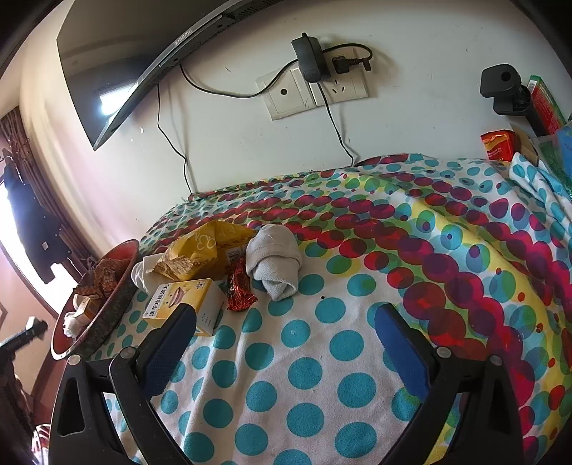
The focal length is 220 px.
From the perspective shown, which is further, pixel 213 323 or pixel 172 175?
pixel 172 175

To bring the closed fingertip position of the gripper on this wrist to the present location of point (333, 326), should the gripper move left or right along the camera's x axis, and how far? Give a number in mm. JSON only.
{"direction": "right", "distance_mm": 35}

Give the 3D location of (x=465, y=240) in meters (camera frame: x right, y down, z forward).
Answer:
(0.155, -0.001, 0.142)

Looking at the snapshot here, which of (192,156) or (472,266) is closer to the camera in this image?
(472,266)

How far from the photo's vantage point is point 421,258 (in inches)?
6.50

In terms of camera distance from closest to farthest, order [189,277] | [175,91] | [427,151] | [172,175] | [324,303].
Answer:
[324,303] < [189,277] < [427,151] < [175,91] < [172,175]

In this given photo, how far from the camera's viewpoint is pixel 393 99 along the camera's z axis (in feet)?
0.82

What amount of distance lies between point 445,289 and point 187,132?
527mm

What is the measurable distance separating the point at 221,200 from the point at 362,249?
34.6 cm

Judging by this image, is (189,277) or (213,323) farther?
(189,277)

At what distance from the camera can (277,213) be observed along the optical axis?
12.51 inches

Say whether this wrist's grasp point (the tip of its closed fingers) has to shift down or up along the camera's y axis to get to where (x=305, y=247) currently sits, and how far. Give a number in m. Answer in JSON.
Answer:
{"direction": "up", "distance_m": 0.031}

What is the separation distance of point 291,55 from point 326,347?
0.38 meters

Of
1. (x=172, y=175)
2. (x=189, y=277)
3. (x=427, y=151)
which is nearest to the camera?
(x=189, y=277)

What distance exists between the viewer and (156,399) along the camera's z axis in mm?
139

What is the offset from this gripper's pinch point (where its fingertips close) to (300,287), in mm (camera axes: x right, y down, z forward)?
(12, 4, 66)

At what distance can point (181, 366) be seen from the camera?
0.17m

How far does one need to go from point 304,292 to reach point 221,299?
0.09 meters

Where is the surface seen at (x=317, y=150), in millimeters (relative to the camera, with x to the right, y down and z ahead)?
(56, -162, 360)

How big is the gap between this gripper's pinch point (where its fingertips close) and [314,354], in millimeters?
48

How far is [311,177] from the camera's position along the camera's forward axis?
0.38 m

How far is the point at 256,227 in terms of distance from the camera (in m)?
0.29

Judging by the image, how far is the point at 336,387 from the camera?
11.6cm

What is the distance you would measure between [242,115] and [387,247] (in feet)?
1.11

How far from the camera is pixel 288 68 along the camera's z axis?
10.43 inches

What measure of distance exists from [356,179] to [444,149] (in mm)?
170

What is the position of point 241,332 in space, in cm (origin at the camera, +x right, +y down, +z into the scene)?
(-3.7, 7.6, 17.4)
